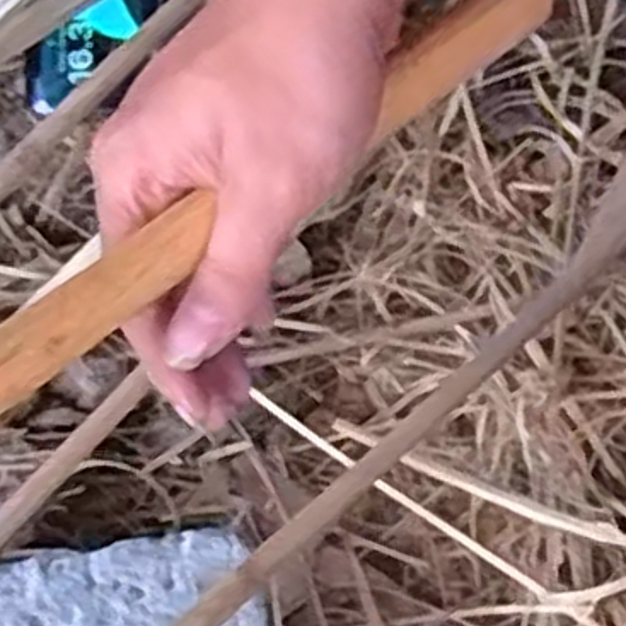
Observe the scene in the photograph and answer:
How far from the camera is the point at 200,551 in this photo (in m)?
0.442

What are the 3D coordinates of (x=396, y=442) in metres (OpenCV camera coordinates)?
(0.033, 0.051, 0.443)

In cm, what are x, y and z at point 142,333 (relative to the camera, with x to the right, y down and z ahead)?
(-5.2, 0.6, 33.8)

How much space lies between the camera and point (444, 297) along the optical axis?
560 millimetres

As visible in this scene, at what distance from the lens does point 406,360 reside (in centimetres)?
53.5

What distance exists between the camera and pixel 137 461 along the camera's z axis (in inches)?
19.95

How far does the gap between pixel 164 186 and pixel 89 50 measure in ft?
1.015

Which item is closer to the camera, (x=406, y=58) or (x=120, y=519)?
(x=406, y=58)

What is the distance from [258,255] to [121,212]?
0.043 metres

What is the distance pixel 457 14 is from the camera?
37.1cm

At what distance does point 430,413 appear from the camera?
44.7cm

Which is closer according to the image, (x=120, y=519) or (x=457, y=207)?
(x=120, y=519)

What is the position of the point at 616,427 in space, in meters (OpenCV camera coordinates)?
(0.142, 0.054, 0.526)

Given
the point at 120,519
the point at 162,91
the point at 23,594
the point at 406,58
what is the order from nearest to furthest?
1. the point at 162,91
2. the point at 406,58
3. the point at 23,594
4. the point at 120,519

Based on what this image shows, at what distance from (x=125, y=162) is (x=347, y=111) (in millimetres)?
65

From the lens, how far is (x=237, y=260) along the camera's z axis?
1.041 ft

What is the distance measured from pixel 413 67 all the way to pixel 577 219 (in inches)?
9.06

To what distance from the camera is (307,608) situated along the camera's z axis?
0.504 metres

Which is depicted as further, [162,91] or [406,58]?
[406,58]

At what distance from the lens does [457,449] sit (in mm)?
525

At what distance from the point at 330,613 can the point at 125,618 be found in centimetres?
11.4

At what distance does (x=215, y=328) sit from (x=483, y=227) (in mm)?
279

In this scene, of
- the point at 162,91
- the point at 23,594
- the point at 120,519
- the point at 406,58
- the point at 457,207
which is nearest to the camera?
the point at 162,91
